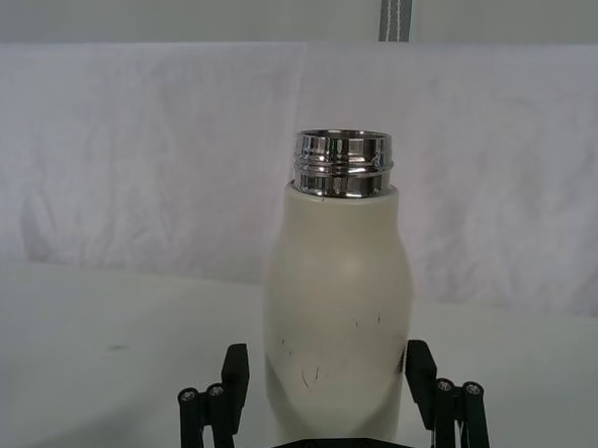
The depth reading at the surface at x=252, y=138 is 535 mm.
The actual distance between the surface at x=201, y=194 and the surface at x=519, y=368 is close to 444 mm.
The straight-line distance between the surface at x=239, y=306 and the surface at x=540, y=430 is 322 mm.
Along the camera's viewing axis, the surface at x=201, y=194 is 577 mm out.
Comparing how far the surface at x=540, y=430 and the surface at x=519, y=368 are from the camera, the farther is the surface at x=519, y=368.
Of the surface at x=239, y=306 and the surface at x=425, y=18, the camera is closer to the surface at x=239, y=306.
